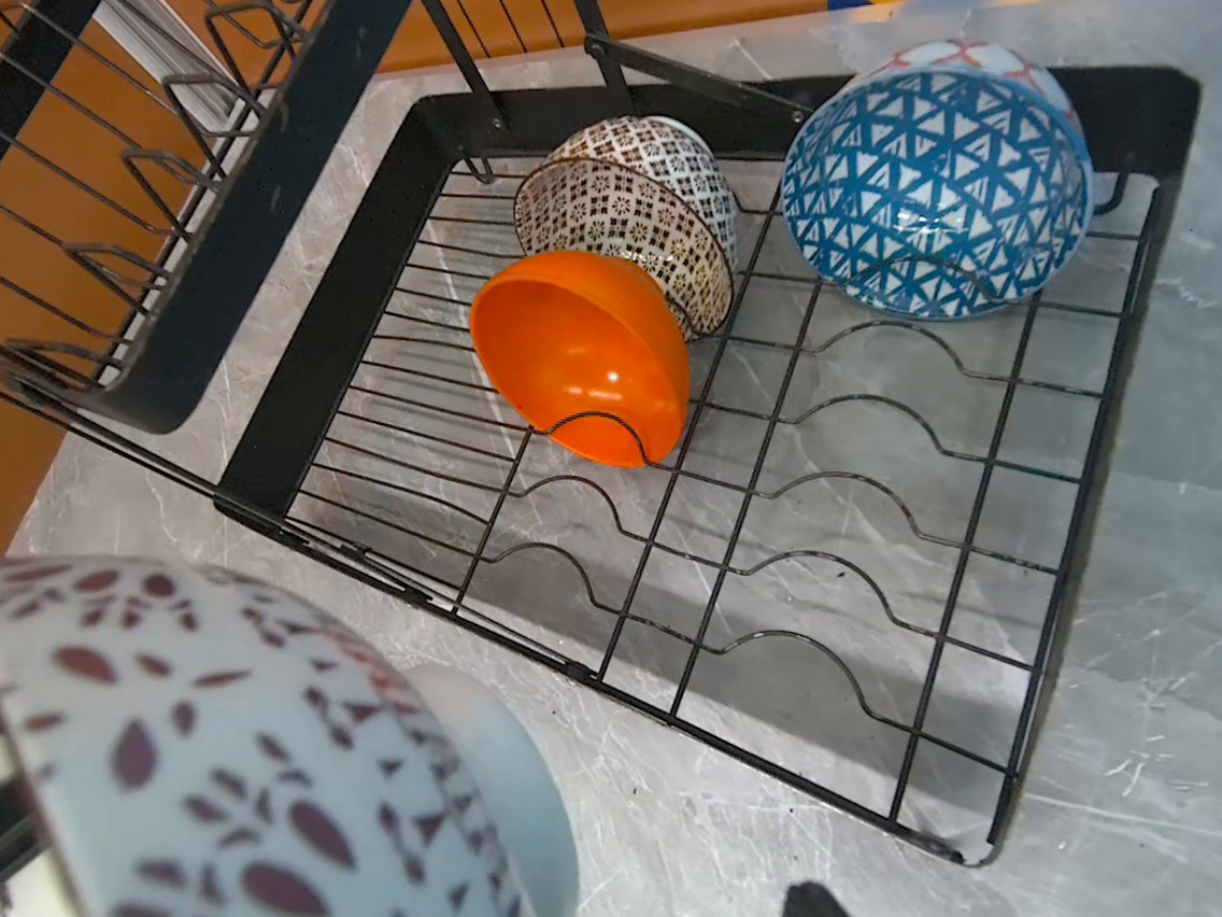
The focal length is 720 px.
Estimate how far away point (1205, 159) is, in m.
0.321
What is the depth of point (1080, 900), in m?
0.255
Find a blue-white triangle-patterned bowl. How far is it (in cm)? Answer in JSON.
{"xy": [940, 174], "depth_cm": 33.0}
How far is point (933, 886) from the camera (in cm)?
27.3
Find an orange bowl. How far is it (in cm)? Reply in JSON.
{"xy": [574, 327], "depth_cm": 35.3}
